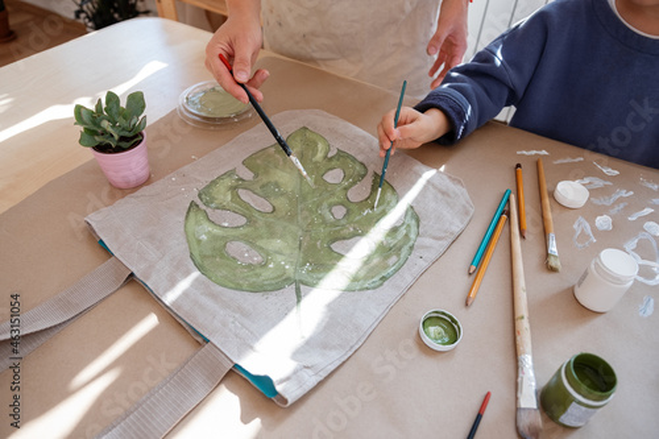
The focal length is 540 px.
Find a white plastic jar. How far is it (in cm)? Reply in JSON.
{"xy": [606, 280], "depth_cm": 54.9}
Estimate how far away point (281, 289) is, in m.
0.58
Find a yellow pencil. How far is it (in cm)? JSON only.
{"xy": [487, 259], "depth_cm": 61.4}
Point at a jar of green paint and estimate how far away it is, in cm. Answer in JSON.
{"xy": [579, 390], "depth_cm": 46.6}
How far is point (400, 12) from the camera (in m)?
0.88
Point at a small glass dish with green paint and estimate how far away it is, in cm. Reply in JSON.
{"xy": [211, 106], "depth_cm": 81.9}
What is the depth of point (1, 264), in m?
0.60
